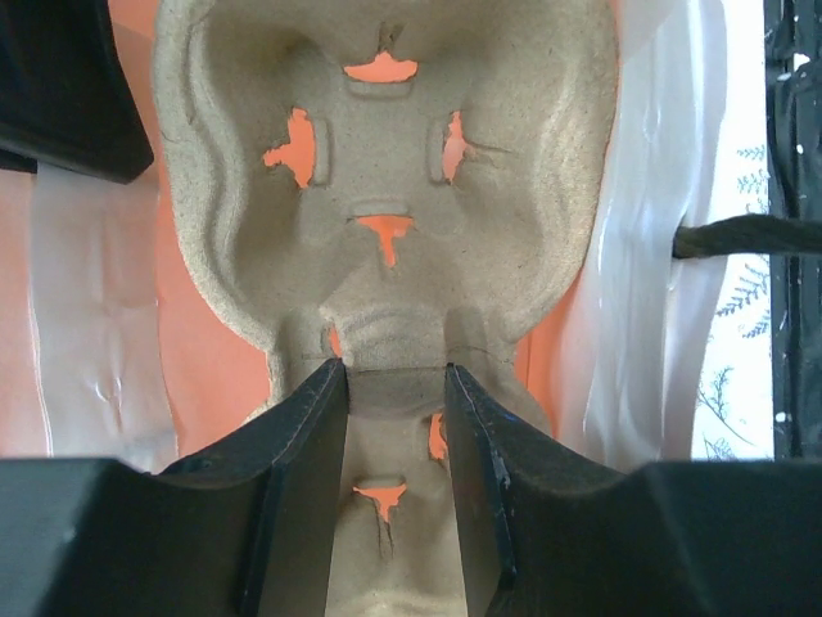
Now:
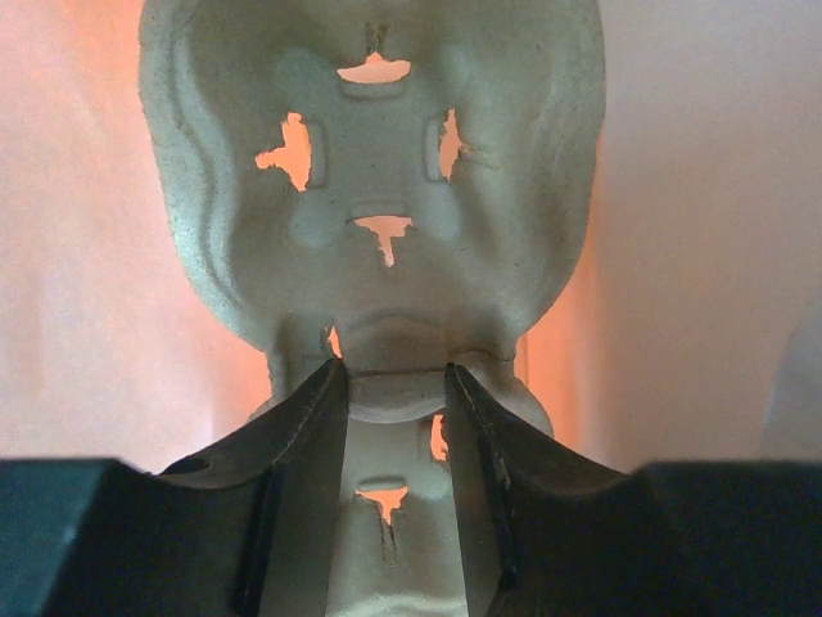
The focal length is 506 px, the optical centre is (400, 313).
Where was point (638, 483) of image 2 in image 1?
on the gripper
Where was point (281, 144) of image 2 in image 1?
moved
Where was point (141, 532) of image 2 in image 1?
on the gripper
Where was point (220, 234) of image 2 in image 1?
moved
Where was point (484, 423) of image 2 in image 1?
on the gripper
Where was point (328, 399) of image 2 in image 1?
on the gripper
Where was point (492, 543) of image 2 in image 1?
on the gripper
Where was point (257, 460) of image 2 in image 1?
on the gripper
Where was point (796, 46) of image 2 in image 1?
out of view
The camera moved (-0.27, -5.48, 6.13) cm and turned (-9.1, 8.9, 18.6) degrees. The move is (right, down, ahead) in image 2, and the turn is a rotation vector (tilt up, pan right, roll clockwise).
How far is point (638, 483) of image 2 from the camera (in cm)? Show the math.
In image 1: it moves with the camera, so can't triangulate
Depth ≈ 3.7 cm
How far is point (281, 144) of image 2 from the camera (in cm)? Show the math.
In image 1: it moved, so can't triangulate
Depth ≈ 13.9 cm
